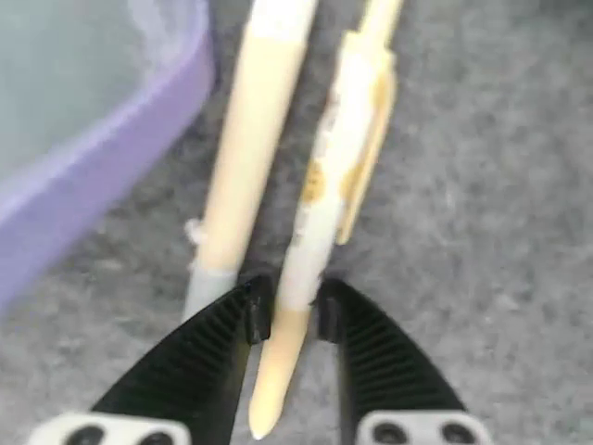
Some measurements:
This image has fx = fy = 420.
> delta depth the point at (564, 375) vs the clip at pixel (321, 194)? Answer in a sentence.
The difference in camera distance, the point at (564, 375) minus the clip at pixel (321, 194), is 4 centimetres.
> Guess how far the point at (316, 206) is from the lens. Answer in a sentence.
The distance from the camera to the point at (316, 206) comes out to 11 centimetres.
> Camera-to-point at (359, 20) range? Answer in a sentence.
The camera sees the point at (359, 20) at a depth of 9 centimetres.
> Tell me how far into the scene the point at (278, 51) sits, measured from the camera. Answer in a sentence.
The distance from the camera to the point at (278, 51) comes out to 9 centimetres.
